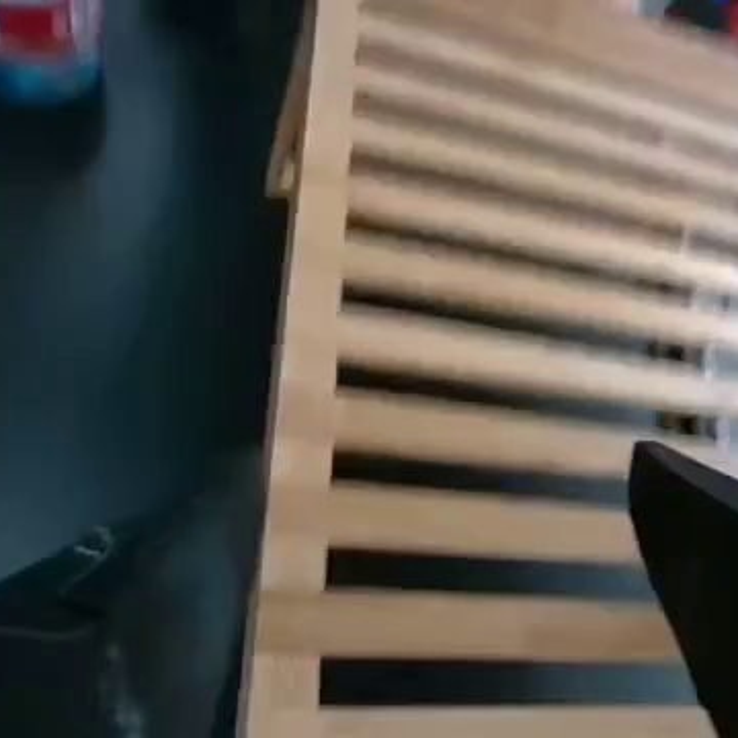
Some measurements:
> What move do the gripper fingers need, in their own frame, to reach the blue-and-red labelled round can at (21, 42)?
207 millimetres left; 93 millimetres up; 285 millimetres forward
